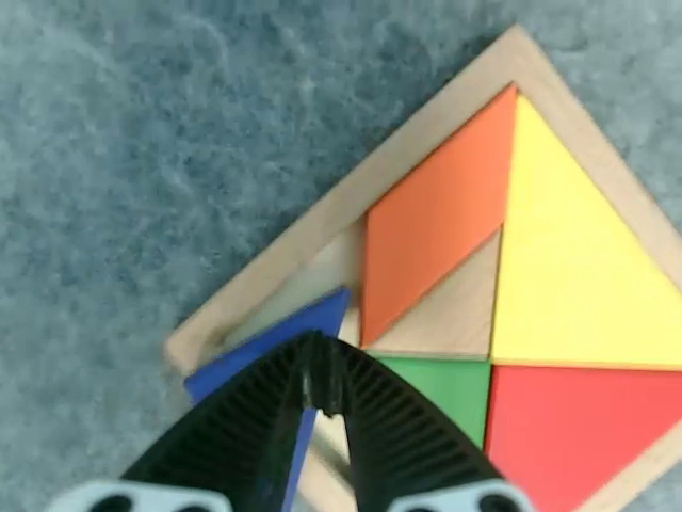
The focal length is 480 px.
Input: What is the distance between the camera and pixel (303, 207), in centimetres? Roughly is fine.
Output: 13 centimeters
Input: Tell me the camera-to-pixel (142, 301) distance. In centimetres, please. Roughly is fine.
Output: 13 centimeters
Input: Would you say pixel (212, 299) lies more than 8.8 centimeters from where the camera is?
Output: Yes
